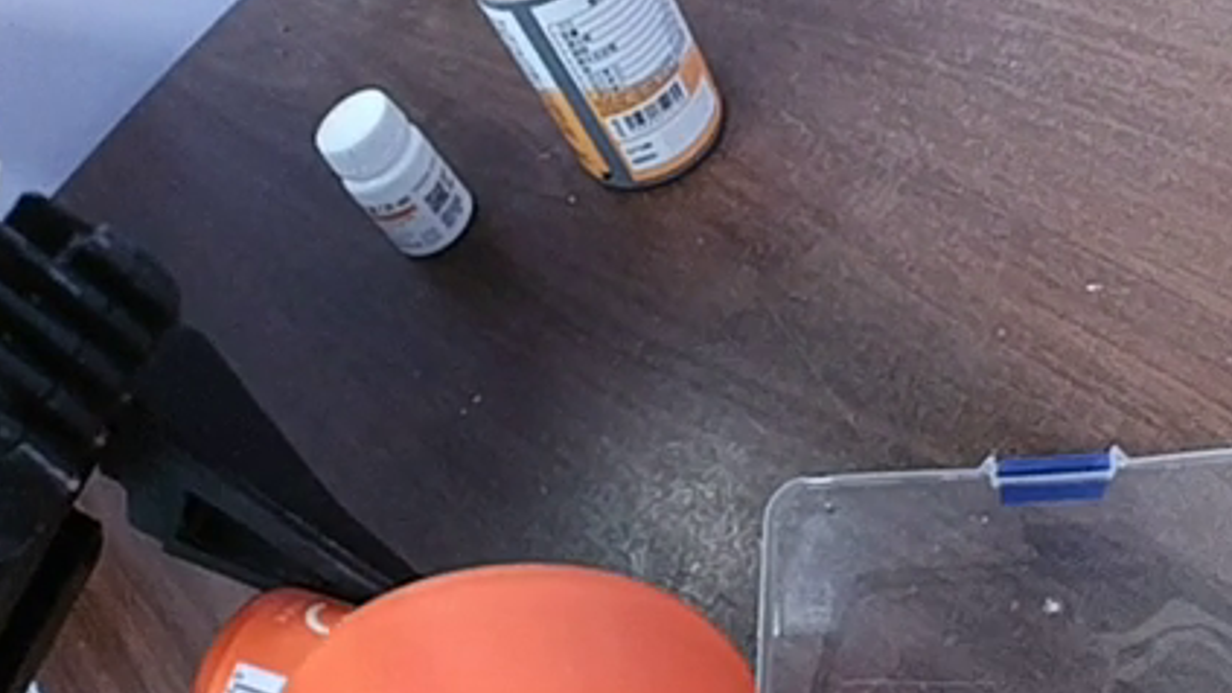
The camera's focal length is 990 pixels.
Compared with the small white bottle, the box at [1105, 639] sits to the right in the photo.
The answer for where the small white bottle is vertically in the image relative to the box at [1105, 639] is up.
Pushing the small white bottle to the box at [1105, 639] moves it, in depth from the camera, closer
